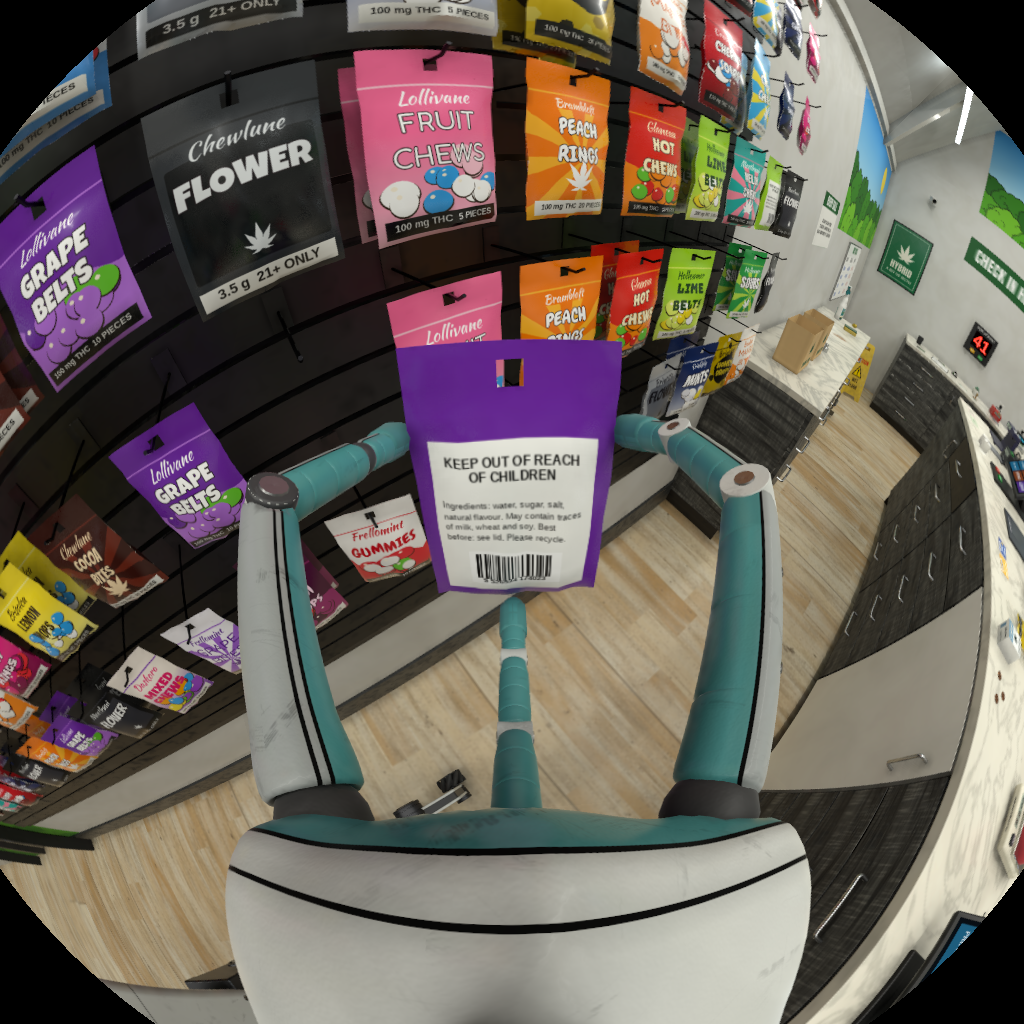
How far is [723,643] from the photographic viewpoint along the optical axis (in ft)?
0.174

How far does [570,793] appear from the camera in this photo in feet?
3.508

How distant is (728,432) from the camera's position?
4.323 ft

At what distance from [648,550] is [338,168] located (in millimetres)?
1726

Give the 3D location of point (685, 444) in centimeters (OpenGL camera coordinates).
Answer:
(5.7, 2.2, -11.2)

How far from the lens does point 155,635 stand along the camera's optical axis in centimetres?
42.8

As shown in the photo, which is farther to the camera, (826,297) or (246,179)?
(826,297)

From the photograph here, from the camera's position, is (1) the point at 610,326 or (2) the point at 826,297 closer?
(1) the point at 610,326

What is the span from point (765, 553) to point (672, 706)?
4.969 ft

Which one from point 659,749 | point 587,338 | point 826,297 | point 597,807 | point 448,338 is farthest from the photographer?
point 826,297

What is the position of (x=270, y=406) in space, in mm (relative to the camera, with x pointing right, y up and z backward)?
(-298, 130, -386)

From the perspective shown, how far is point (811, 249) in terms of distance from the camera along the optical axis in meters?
1.047

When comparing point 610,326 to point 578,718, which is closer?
point 610,326

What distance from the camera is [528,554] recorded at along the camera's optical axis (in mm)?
189

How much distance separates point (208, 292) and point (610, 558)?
1.658 metres

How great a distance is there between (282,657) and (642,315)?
1.786ft

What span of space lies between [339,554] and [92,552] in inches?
18.00

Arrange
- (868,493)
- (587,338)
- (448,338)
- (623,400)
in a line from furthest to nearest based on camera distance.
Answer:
(868,493) > (623,400) > (587,338) > (448,338)

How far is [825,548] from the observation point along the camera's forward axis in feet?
5.355

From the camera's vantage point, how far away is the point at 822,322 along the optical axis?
1.106m

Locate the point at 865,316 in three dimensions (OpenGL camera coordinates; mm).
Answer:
(3857, 2133, -2390)

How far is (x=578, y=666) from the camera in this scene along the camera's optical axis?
136.3cm

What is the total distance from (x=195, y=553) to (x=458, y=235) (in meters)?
0.573
